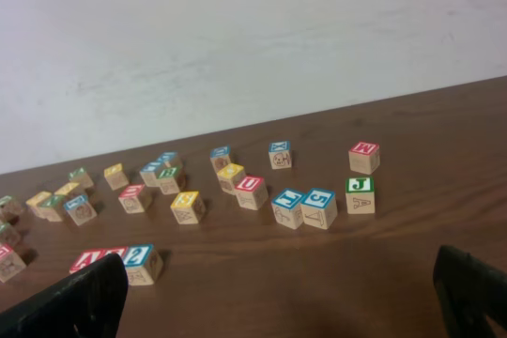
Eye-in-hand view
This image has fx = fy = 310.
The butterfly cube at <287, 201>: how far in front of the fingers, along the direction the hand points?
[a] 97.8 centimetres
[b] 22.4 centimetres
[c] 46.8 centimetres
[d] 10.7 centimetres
[b] 22.4 centimetres
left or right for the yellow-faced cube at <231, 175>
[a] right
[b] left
[b] left
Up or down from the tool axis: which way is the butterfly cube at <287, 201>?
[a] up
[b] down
[b] down
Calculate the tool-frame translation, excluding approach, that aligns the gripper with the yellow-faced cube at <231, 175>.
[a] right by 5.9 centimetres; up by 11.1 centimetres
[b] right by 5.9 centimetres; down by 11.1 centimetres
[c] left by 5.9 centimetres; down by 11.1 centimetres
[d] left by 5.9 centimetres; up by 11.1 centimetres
[c] left by 5.9 centimetres; down by 11.1 centimetres
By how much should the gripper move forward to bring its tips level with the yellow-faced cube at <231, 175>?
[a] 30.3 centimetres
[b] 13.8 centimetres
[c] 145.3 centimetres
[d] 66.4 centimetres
[a] 30.3 centimetres
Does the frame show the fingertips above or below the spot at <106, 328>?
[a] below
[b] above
[b] above
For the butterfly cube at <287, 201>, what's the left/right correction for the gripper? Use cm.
Right by 1.5 centimetres
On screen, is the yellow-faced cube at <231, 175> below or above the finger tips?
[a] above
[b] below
[a] above
